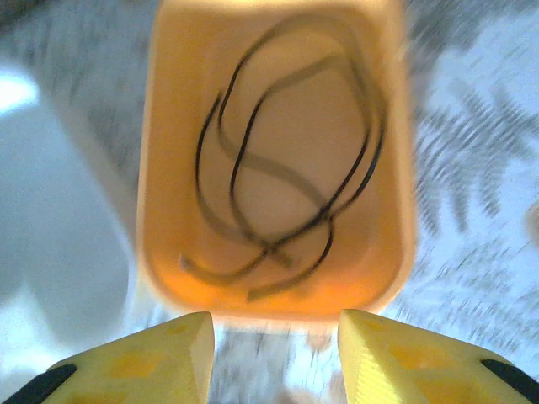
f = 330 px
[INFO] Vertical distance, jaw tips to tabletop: 15.0 cm
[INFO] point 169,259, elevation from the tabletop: 4.5 cm
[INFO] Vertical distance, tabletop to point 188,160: 2.0 cm
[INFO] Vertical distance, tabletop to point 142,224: 6.5 cm
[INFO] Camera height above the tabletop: 24.6 cm
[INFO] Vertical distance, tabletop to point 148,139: 6.6 cm
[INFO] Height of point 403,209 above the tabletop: 5.8 cm
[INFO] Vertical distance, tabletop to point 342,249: 0.0 cm
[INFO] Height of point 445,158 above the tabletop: 0.0 cm
